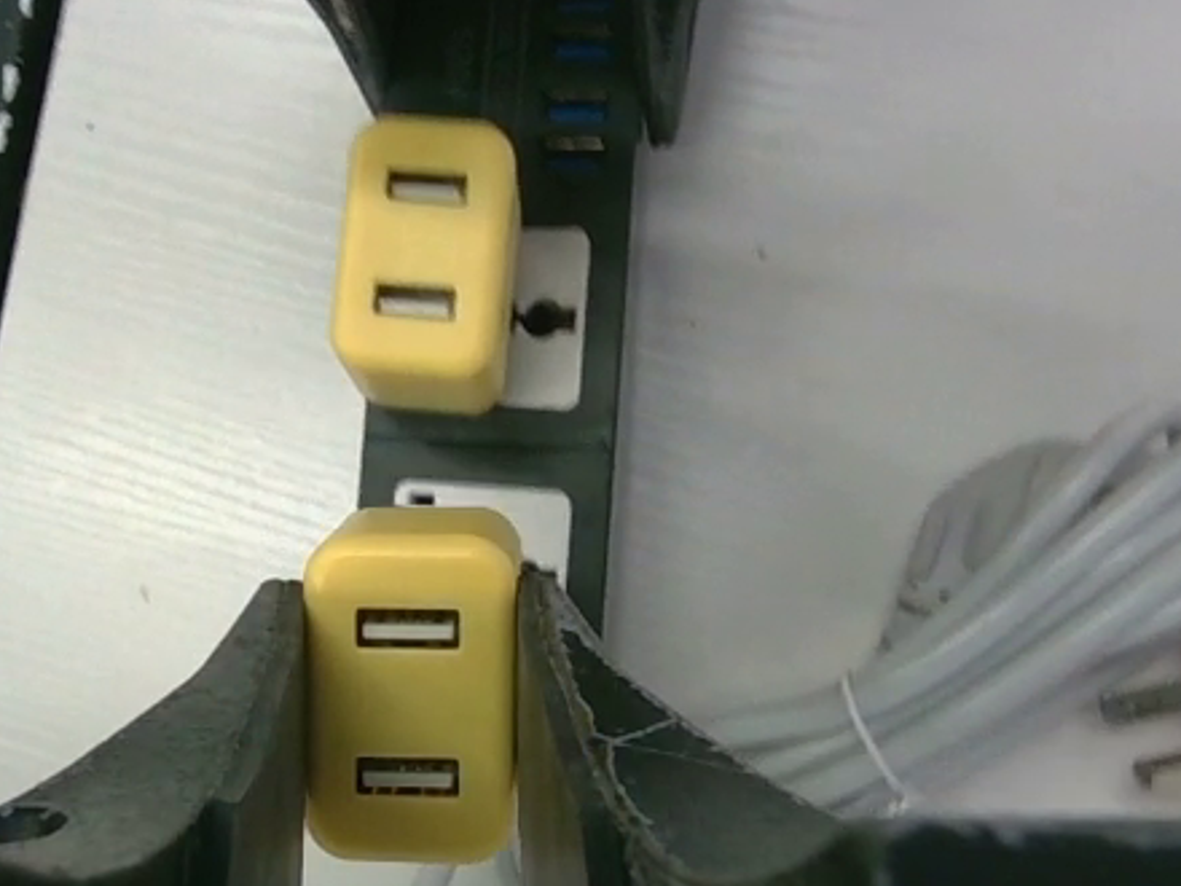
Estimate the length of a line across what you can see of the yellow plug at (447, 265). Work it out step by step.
True size ≈ 2.7 cm
Opposite edges: (338, 255), (512, 271)
Size in the image = √((512 - 338)² + (271 - 255)²) = 175 px
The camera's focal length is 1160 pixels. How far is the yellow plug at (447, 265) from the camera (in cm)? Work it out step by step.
Distance from the camera = focal length · true size / size in the image = 1160 · 2.7 / 175 = 17.9 cm
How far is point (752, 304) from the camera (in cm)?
24.9
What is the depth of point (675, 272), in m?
0.252
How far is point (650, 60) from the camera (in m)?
0.211
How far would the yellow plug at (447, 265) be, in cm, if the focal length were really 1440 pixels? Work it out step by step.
Distance from the camera = focal length · true size / size in the image = 1440 · 2.7 / 175 = 22.2 cm
